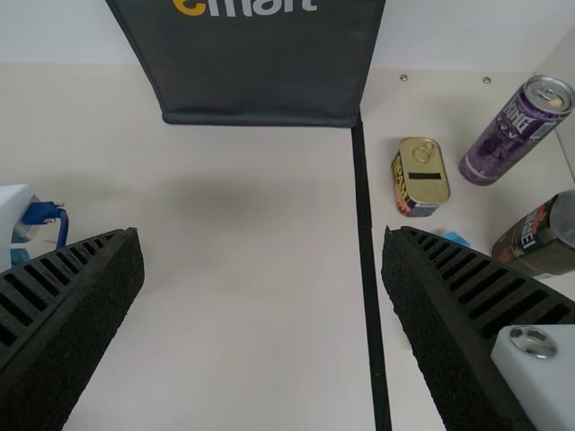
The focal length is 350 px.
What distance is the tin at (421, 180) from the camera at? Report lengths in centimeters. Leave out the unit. 45.4
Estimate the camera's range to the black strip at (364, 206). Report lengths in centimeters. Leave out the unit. 48.8
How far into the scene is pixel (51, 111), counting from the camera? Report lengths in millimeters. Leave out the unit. 549
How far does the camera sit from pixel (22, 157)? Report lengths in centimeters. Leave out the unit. 51.3
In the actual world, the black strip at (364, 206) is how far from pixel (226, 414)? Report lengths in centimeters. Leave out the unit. 30.4
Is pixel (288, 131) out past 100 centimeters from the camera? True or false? false
